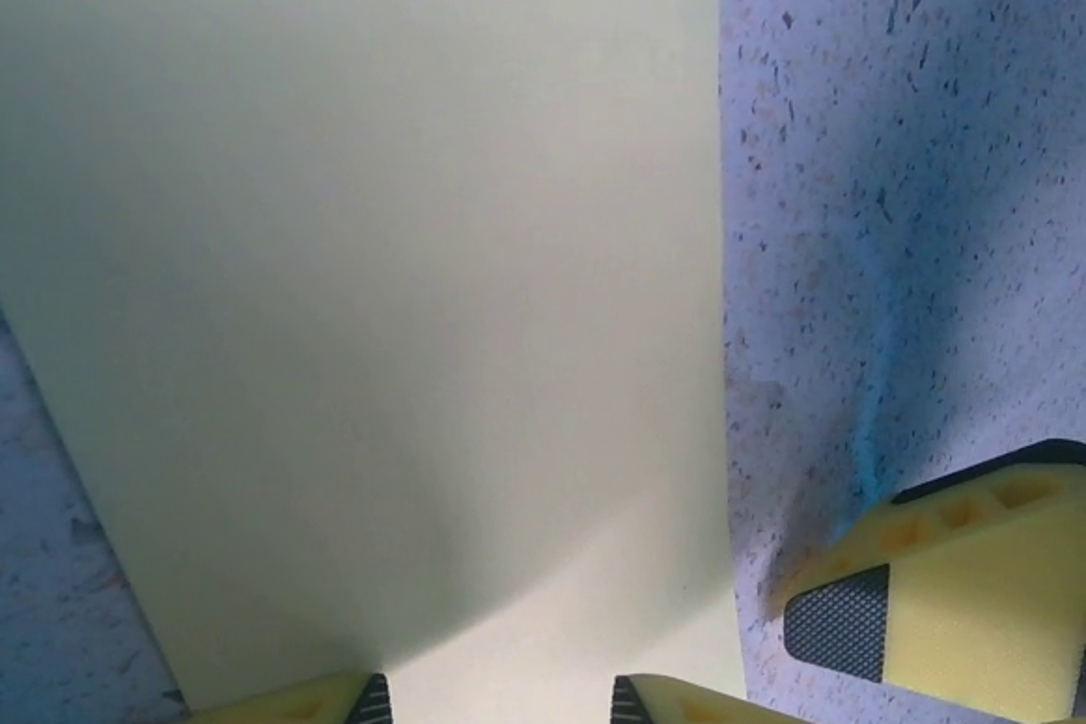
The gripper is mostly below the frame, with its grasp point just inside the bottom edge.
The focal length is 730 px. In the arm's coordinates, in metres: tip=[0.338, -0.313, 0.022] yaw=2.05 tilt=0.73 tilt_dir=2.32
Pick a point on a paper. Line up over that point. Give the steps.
Paper: at (353, 267)
Spot straight below the gripper: (450, 669)
Gap right in the picture ≈ -0.011 m
Gap up in the picture ≈ 0.055 m
Picture right, in the arm's axes = (cos(yaw), sin(yaw)) = (cos(2.05), sin(2.05)) = (-0.461, 0.887)
Picture up, in the arm's axes = (-sin(yaw), cos(yaw)) = (-0.887, -0.461)
Move = gap right × picture right + gap up × picture up = -0.011 × (-0.461, 0.887) + 0.055 × (-0.887, -0.461) = (-0.044, -0.035) m
Goal = tip + move = (0.338, -0.313) + (-0.044, -0.035) = (0.294, -0.348) m
Distance to move = √((-0.044)² + (-0.035)²) = 0.056 m
Lined up to begin with (within 0.02 m)? 0.056 ≥ 0.02, so no
